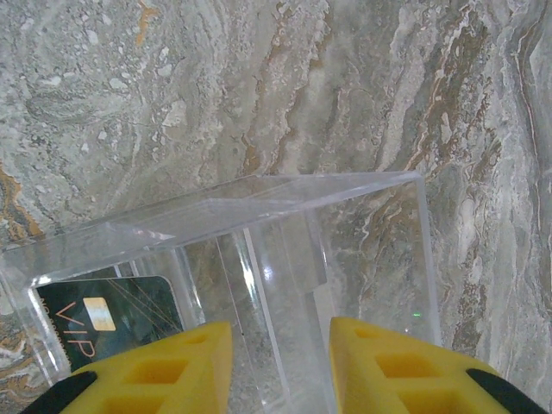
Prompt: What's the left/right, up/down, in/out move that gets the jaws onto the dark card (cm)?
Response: left 5.0 cm / up 0.4 cm / forward 0.2 cm

